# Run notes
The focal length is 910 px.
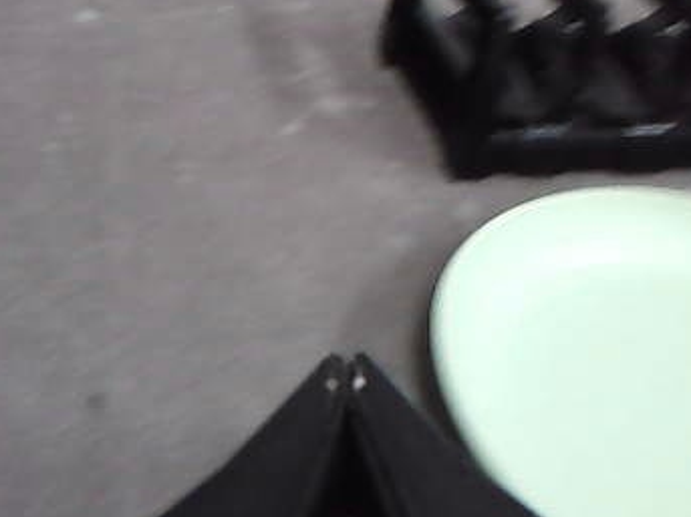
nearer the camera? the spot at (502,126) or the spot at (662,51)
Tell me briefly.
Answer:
The spot at (502,126), by the look of it.
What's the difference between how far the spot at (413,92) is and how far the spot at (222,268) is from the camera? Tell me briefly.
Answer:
126 mm.
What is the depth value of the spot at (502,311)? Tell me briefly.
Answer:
Estimated at 316 mm.
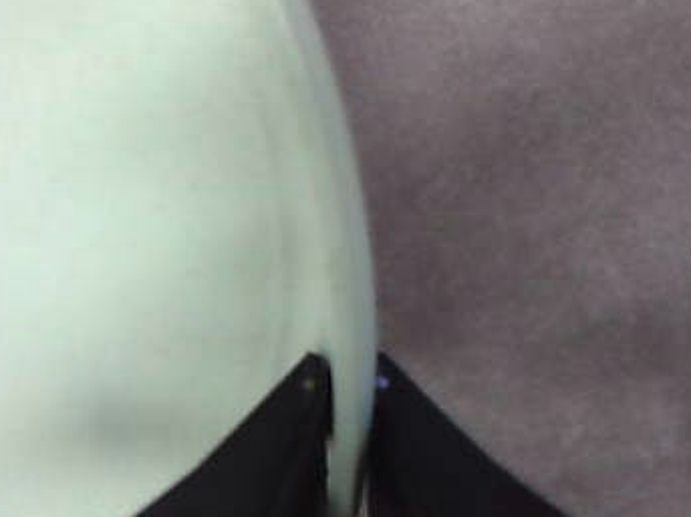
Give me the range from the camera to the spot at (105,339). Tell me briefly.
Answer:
Estimated at 172 mm.
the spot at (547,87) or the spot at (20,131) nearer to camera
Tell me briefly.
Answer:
The nearer one is the spot at (20,131).
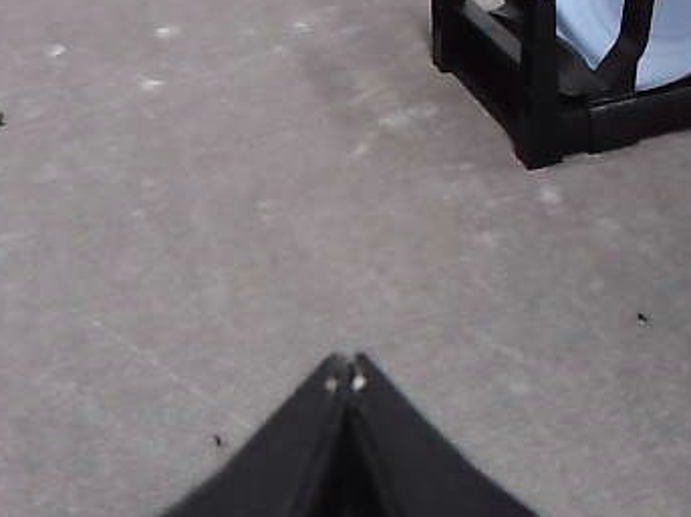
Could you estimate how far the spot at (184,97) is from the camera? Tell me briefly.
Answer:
About 469 mm.
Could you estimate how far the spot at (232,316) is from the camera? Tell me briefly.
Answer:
326 mm, roughly.
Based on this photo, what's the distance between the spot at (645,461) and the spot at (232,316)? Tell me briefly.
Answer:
About 145 mm apart.
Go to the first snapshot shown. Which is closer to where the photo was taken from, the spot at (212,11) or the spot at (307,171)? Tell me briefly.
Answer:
That's the spot at (307,171).
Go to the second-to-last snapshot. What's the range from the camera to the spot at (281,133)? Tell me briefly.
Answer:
I'd estimate 139 mm.
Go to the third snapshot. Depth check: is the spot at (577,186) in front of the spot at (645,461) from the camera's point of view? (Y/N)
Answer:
N
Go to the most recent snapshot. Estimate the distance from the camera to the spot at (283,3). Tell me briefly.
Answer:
That's 566 mm.
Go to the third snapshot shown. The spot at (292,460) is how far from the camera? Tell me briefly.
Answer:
Roughly 99 mm from the viewpoint.
